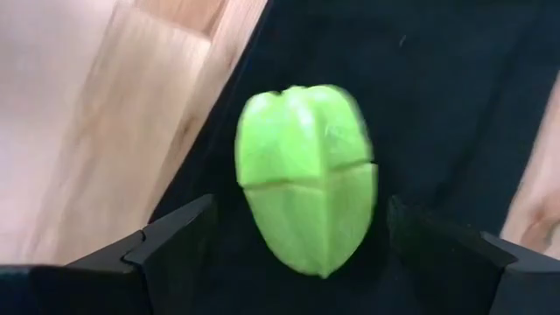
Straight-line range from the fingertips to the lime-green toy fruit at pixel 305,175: 2.0 centimeters.
